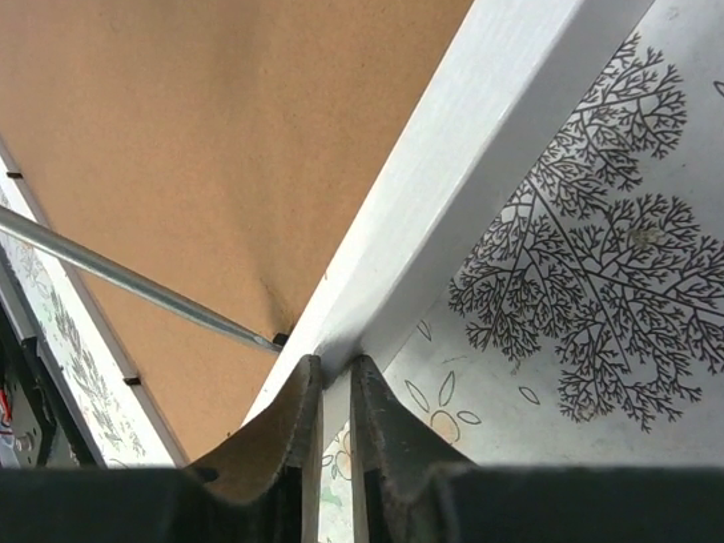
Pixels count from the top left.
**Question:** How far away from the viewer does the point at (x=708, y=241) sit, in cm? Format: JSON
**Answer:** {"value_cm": 10.7}

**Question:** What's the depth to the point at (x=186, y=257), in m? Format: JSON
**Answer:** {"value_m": 0.191}

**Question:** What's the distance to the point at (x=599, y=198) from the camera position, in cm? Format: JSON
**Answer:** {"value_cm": 11.9}

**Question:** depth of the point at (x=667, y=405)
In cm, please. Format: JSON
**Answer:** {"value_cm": 11.6}

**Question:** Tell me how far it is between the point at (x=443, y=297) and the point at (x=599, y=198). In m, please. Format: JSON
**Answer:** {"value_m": 0.046}

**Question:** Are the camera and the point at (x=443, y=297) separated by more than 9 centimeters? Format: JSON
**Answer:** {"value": true}

